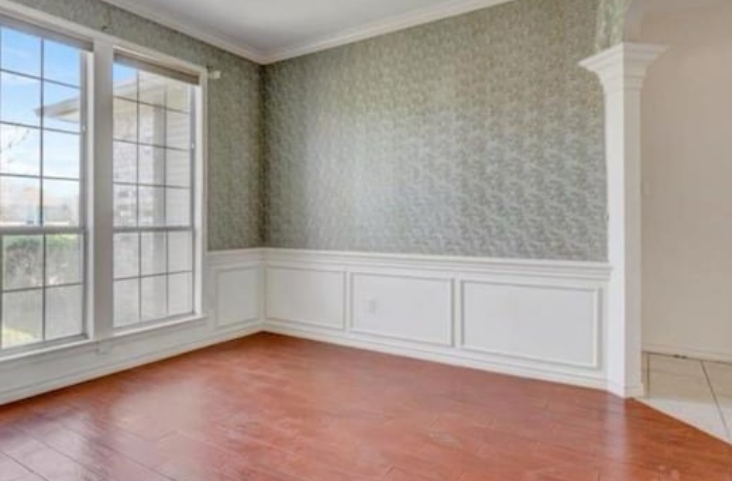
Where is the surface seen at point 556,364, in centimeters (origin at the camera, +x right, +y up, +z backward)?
(134, -87, -351)

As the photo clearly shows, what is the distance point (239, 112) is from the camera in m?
4.53

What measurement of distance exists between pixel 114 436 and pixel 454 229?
8.80ft

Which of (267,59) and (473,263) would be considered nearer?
(473,263)

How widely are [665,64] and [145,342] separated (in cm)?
481

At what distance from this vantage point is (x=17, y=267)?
2980 millimetres

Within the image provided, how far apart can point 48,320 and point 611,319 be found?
3798mm

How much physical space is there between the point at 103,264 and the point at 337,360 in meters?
1.96

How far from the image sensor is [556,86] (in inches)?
134

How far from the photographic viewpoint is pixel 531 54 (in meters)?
3.48

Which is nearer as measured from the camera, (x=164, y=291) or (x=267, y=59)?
(x=164, y=291)

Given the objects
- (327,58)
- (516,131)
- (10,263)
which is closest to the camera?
(10,263)

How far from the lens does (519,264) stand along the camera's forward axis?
11.7 feet

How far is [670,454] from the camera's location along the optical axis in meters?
2.47

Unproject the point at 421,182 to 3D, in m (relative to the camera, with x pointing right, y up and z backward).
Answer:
(0.45, 0.48, -3.96)

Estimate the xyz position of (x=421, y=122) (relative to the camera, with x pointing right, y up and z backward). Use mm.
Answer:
(450, 984, -3941)

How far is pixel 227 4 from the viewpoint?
3.60 m

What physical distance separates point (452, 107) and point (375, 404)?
229 cm

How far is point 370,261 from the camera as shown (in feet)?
13.9

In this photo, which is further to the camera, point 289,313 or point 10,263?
point 289,313

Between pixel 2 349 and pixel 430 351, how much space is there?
9.95 ft

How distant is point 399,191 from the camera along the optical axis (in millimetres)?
4071

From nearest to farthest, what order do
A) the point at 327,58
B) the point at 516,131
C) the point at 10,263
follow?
the point at 10,263, the point at 516,131, the point at 327,58
